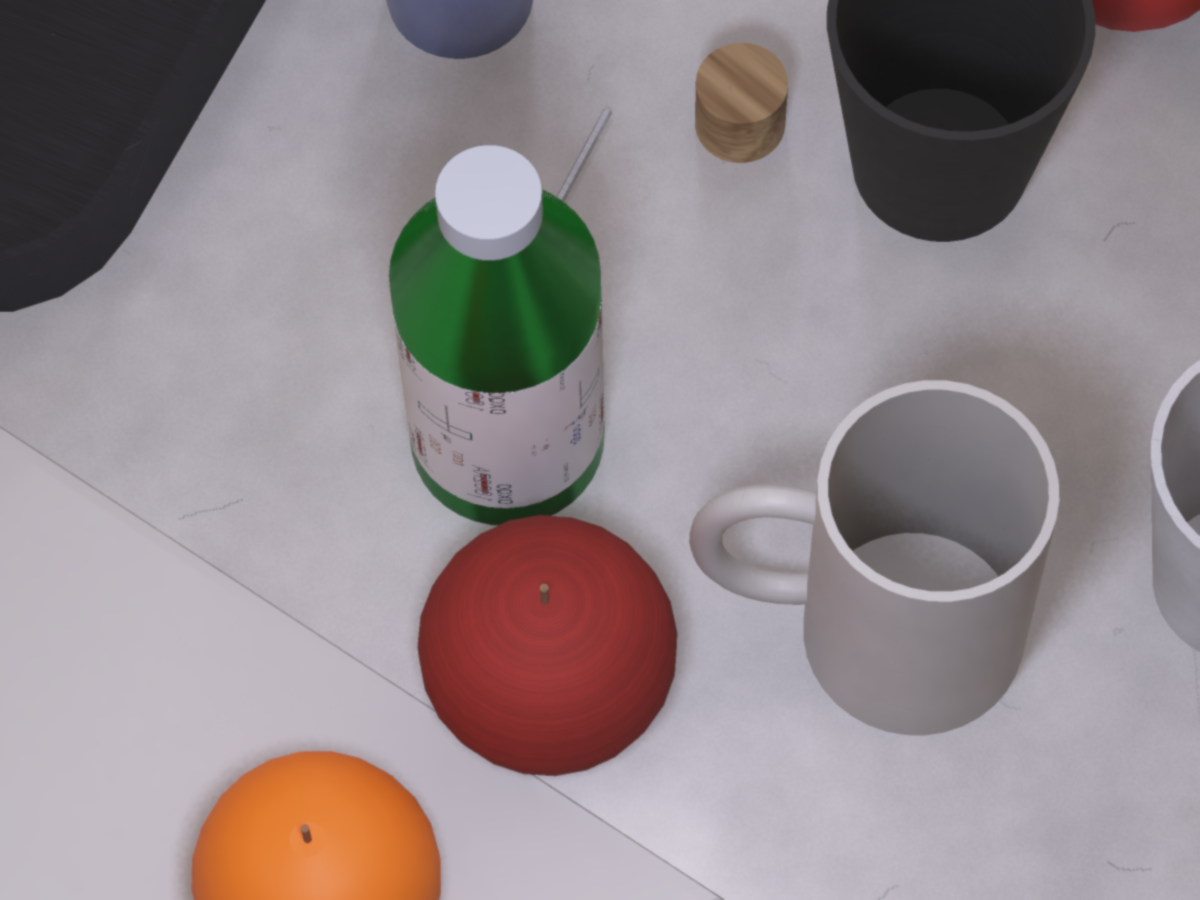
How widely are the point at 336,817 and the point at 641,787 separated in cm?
11.5

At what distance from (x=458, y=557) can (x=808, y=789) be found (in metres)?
0.132

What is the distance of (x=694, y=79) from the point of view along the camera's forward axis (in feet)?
4.289

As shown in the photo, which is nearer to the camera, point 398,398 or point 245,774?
point 245,774

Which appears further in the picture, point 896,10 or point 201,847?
point 896,10

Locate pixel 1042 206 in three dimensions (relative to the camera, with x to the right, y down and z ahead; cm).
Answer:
(14.6, -8.0, 128.6)

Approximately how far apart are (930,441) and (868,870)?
0.134 m

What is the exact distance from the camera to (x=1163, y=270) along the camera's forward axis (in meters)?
1.276

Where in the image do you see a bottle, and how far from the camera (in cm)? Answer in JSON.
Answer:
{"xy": [499, 341], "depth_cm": 112.9}

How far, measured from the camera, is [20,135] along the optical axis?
4.257ft

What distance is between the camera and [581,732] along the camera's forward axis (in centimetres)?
115.6

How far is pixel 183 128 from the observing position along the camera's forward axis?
4.243 ft

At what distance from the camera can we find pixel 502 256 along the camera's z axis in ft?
3.627

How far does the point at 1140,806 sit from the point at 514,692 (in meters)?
0.202

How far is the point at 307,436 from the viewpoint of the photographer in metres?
1.255

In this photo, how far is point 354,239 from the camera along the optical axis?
1284mm

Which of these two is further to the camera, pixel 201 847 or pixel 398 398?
pixel 398 398

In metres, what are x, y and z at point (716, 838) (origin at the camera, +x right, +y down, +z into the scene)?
(0.036, 0.119, 1.198)
